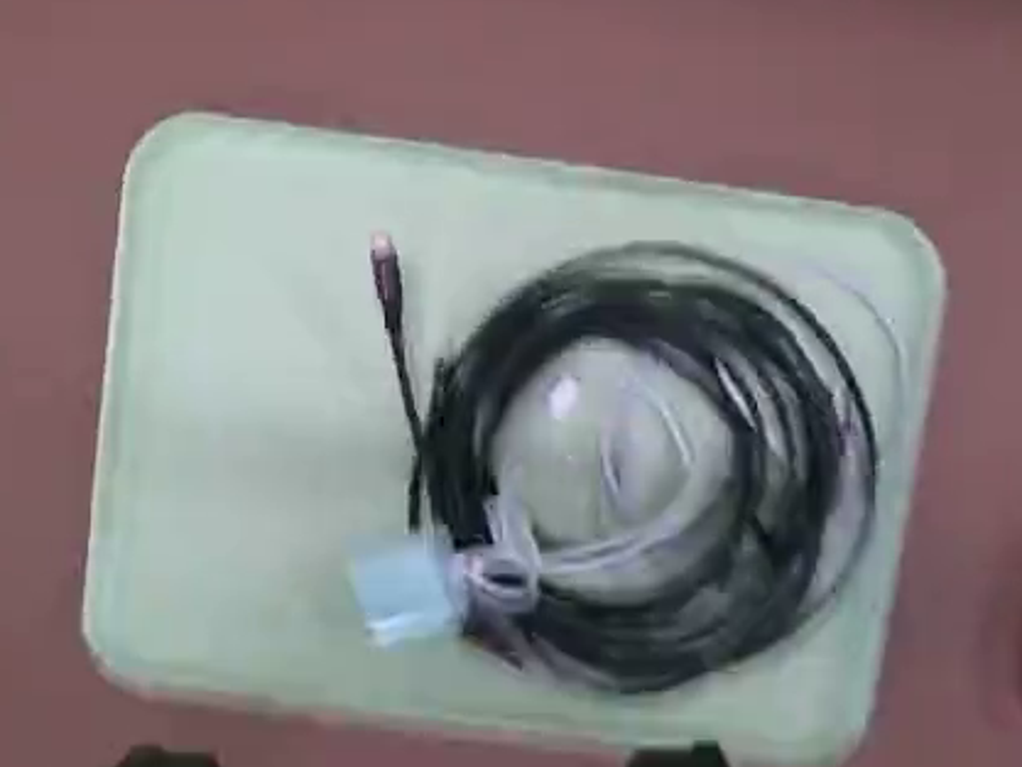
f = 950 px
Would rotating the camera to the right push the pale green tray at (251, 457) further from the centre of view?
(A) yes
(B) no

(A) yes

To look directly at the pale green tray at (251, 457), should a person sharing the camera's viewpoint turn right or left?
(A) left
(B) right

(A) left

